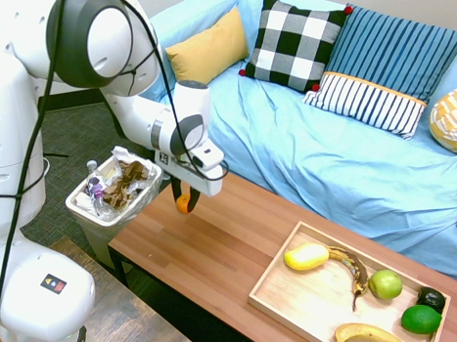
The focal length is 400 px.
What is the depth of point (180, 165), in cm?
97.8
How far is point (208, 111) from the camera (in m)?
0.874
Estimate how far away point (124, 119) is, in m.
0.791
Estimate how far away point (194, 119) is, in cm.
81.0
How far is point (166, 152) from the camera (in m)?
0.819
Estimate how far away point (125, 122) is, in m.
0.804
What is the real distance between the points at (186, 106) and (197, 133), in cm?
6.1
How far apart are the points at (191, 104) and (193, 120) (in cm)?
3.9
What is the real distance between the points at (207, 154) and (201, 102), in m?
0.132
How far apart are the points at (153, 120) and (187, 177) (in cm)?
21.9
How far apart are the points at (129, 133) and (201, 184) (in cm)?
22.7
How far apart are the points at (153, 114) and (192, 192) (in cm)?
26.8
